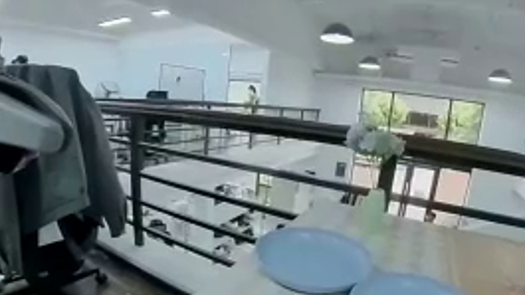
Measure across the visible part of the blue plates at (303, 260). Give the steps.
Physical size ~ 23.7 cm
Edge pixels: (258, 260), (371, 260)
Apparent size = 371 - 258 = 113 px
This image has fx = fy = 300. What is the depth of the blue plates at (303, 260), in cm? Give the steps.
Depth = focal length * physical size / apparent size = 300 * 23.7 / 113 = 62.9 cm
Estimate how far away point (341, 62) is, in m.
6.561
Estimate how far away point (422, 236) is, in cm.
81.2
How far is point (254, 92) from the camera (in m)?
6.069
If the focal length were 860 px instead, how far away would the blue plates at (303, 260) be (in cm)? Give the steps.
Depth = focal length * physical size / apparent size = 860 * 23.7 / 113 = 180.4 cm
